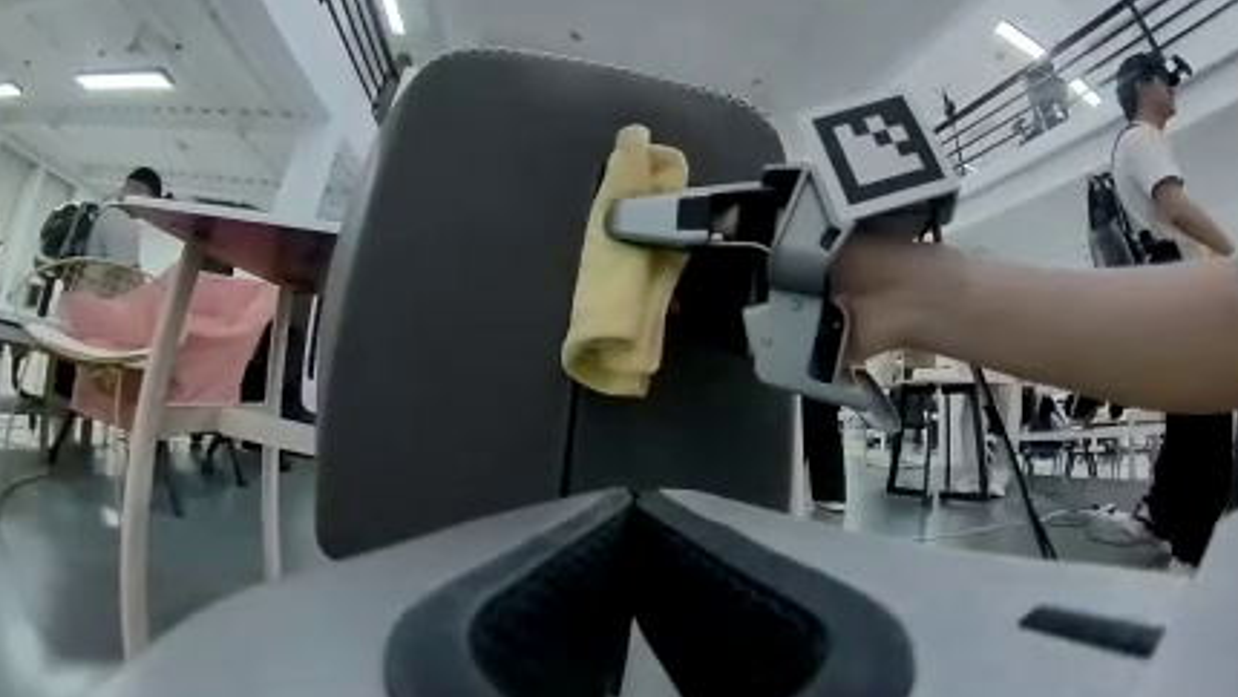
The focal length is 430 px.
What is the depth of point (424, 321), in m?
0.28
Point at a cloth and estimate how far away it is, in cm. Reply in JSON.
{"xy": [626, 283], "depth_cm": 25.1}
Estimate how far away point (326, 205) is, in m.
4.87
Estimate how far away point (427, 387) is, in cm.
27.7
